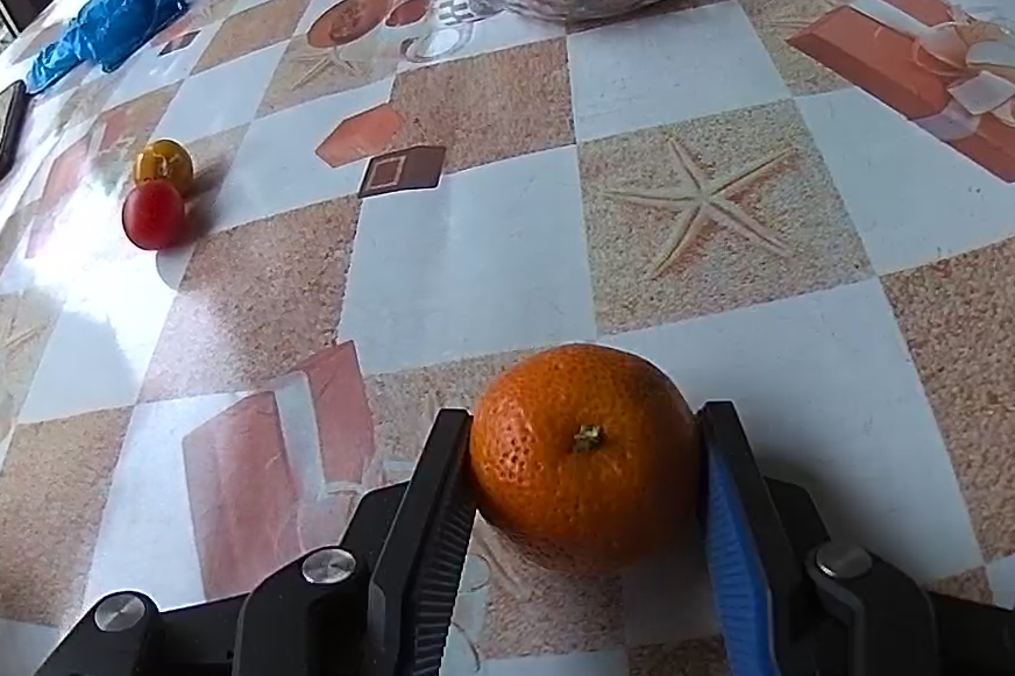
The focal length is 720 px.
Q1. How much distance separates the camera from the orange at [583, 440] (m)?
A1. 0.100 m.

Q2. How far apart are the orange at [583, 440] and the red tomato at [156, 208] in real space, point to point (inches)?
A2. 7.0 in.

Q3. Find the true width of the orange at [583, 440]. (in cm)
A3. 3.5 cm.

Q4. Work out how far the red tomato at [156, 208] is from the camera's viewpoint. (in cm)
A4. 20.5 cm.

